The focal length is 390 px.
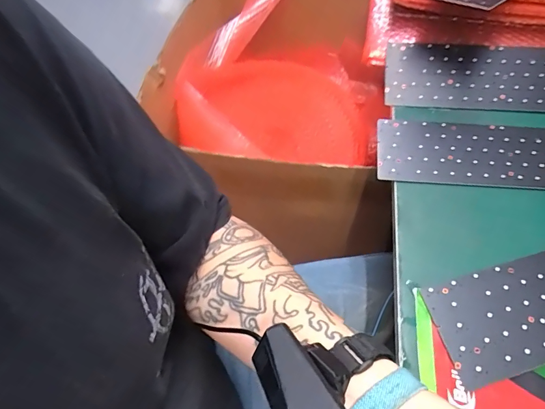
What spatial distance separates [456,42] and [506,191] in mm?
238

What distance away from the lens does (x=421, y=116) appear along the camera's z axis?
0.48 metres

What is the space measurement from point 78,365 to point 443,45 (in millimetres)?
533

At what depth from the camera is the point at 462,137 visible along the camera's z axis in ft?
1.48

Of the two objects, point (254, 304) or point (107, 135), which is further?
point (254, 304)

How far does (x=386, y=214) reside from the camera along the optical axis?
2.221 feet

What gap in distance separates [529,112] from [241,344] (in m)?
0.45

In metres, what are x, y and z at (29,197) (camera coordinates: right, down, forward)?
(-0.104, -0.003, 0.191)

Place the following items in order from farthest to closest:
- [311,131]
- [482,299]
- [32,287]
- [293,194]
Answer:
[311,131], [293,194], [482,299], [32,287]

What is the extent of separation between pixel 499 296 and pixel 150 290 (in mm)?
301

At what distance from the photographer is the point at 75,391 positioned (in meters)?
0.20

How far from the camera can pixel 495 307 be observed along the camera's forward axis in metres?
0.34

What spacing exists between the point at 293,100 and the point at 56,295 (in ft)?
2.75

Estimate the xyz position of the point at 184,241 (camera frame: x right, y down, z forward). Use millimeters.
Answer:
(-63, 27, 306)

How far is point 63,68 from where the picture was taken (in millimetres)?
215

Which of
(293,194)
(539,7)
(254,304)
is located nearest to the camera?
(254,304)

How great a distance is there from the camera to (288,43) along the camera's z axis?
126.5 centimetres

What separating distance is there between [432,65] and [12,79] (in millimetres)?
467

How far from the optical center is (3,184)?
18.4cm

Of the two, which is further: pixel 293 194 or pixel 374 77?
pixel 374 77

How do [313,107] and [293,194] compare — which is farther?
[313,107]

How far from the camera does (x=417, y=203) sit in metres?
0.43

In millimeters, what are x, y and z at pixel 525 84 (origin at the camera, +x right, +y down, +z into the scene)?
(335, -159, 478)
